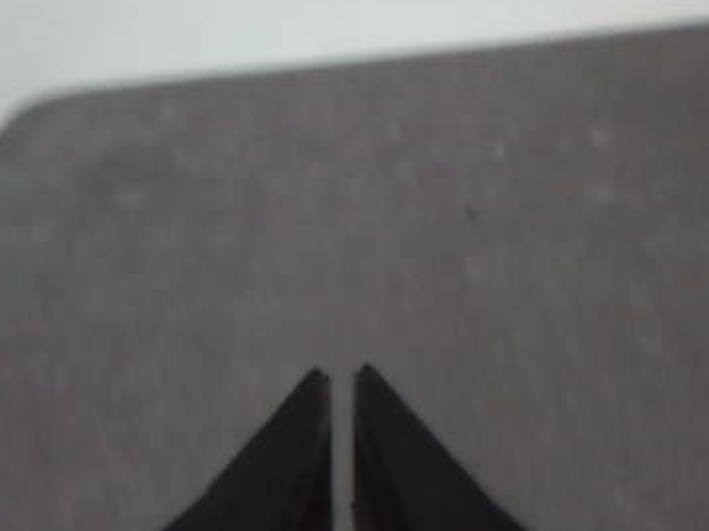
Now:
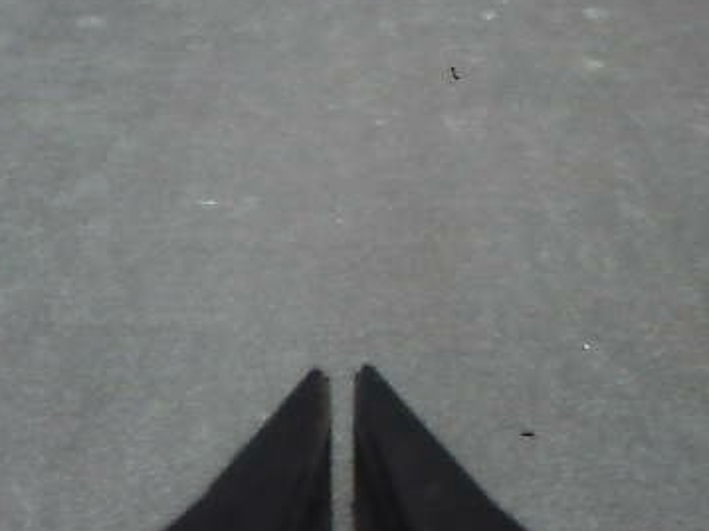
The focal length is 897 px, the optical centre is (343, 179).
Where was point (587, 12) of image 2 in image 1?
[593, 136]
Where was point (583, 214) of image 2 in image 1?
[604, 354]
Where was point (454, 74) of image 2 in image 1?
[471, 216]
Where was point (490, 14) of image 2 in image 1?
[501, 148]
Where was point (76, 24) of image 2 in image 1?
[118, 201]
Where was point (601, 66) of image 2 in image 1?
[609, 193]
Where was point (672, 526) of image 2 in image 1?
out of view
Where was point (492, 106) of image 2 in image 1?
[509, 246]
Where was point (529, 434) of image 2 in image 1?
out of view
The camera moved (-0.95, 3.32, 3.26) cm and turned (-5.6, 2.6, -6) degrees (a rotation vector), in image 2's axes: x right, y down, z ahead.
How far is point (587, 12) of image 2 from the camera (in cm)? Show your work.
Same point in image 1: (593, 136)
Lens distortion: small
With the camera's turn undone = (593, 136) rotated by (5.6, -2.6, 6) degrees = (559, 73)
Shift in y = 73 - 12 = 61 px
Pixels from centre = 73 - 179 = -106 px
Depth = (focal length * move down - pixels from centre * move ahead) / shift = (897 * 3.32 - (-106) * 3.26) / 61 = (2978.04 - (-345.56)) / 61 = 3323.6 / 61 = 54.5 cm
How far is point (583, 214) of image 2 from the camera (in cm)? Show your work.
Same point in image 1: (604, 354)
Lens distortion: small
With the camera's turn undone = (604, 354) rotated by (5.6, -2.6, 6) degrees = (542, 286)
Shift in y = 286 - 214 = 72 px
Pixels from centre = 286 - 179 = 107 px
Depth = (focal length * move down - pixels from centre * move ahead) / shift = (897 * 3.32 - 107 * 3.26) / 72 = (2978.04 - 348.82) / 72 = 2629.22 / 72 = 36.5 cm
